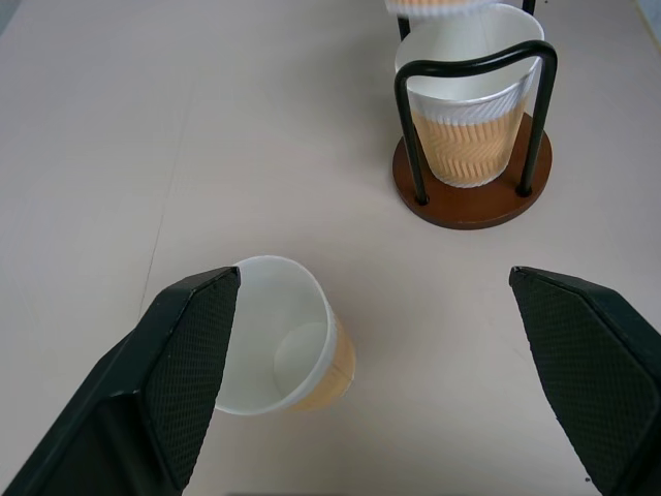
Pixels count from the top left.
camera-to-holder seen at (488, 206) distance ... 263 mm.
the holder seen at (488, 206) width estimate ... 78 mm.
